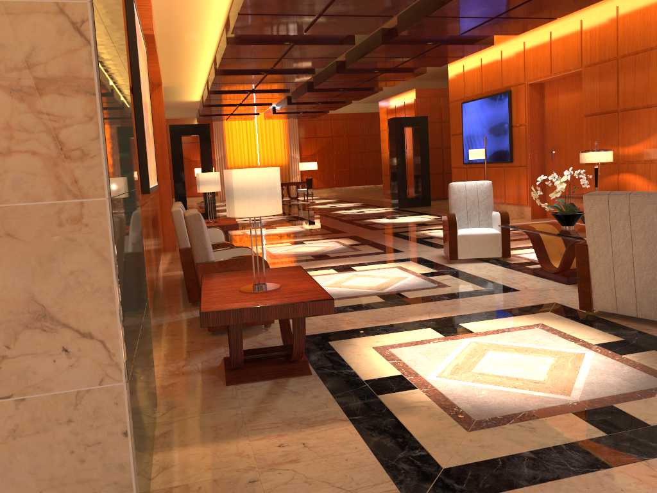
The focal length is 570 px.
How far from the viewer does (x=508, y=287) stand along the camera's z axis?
550cm

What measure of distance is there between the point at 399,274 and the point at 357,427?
3785mm

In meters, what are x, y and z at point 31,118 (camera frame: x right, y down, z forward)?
(-0.89, -0.32, 1.71)

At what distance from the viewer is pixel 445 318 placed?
179 inches

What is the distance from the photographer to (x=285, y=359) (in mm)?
3642

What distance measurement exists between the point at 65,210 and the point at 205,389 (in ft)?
6.13

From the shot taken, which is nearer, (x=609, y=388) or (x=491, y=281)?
(x=609, y=388)

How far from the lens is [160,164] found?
9334 mm

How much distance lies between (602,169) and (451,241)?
3881mm

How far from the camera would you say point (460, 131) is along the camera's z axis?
13638 millimetres

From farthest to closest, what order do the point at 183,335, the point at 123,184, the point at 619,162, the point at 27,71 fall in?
the point at 619,162
the point at 183,335
the point at 123,184
the point at 27,71

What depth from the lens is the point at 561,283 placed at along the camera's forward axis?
5540mm

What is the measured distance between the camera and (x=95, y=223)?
178cm

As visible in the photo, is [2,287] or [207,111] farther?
[207,111]

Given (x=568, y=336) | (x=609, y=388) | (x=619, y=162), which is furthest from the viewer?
(x=619, y=162)

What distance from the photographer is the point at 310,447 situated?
8.41ft

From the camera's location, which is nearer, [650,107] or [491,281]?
[491,281]

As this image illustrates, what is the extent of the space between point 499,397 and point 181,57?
1315 centimetres

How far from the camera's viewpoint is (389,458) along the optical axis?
2.43 m

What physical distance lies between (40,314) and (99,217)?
0.35m

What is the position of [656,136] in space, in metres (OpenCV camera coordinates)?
(4.68, -1.25, 8.11)

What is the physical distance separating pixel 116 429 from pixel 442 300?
3.72m

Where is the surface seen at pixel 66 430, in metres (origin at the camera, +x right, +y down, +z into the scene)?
(-0.83, 0.66, 1.80)
